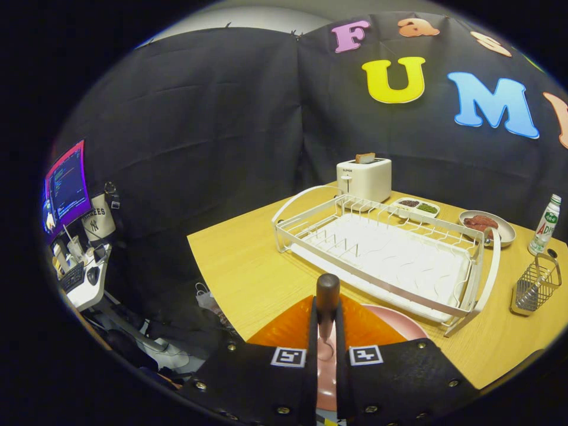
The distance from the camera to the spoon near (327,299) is 4.0 in.
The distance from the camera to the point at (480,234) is 8.8 in.
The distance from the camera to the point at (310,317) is 4.1 in.
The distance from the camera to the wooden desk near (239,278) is 13.5 in.
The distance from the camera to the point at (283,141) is 42.7 in.
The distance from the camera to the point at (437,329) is 5.9 in.
